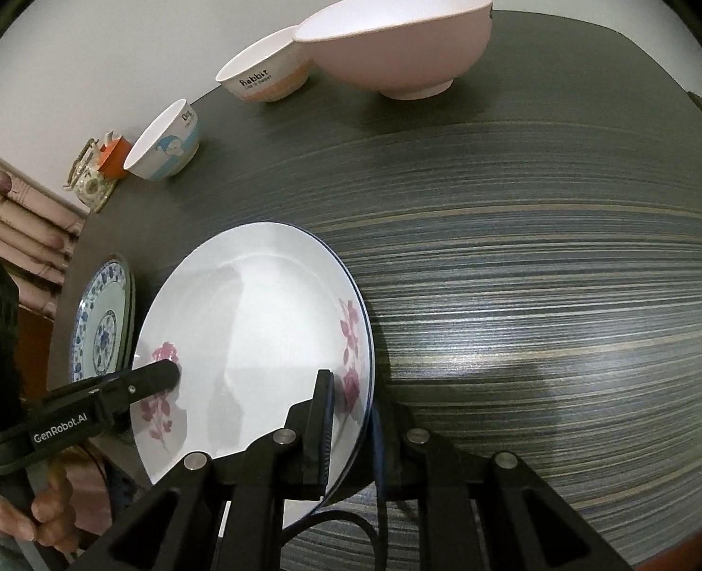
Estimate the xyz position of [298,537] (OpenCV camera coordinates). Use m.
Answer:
(-0.028, 0.134, 0.113)

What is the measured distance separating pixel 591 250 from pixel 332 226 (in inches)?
6.05

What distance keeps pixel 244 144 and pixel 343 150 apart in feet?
0.426

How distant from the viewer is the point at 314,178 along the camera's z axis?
0.664 feet

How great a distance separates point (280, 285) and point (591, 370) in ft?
0.568

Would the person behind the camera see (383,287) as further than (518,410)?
Yes

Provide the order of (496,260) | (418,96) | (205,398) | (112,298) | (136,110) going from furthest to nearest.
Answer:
1. (136,110)
2. (112,298)
3. (418,96)
4. (205,398)
5. (496,260)

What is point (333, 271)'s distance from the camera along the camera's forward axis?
0.142 meters

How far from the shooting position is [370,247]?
6.44 inches

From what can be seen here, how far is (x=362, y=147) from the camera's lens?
19.8 cm

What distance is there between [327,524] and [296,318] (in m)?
0.113

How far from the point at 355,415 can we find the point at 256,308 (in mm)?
93

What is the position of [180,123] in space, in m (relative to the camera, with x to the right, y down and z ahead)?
(-0.193, -0.190, 0.259)

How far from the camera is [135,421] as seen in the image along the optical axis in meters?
0.146

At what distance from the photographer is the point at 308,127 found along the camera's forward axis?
9.22 inches

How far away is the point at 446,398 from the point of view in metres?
0.121

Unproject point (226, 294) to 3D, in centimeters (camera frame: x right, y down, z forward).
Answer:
(-8.2, 0.5, 18.1)

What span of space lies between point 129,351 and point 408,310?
0.765 ft

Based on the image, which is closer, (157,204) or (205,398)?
(205,398)

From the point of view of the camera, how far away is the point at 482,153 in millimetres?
163

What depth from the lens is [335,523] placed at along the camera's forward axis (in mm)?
112

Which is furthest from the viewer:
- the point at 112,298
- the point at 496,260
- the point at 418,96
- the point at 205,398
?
the point at 112,298

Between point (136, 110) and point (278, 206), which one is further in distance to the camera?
point (136, 110)
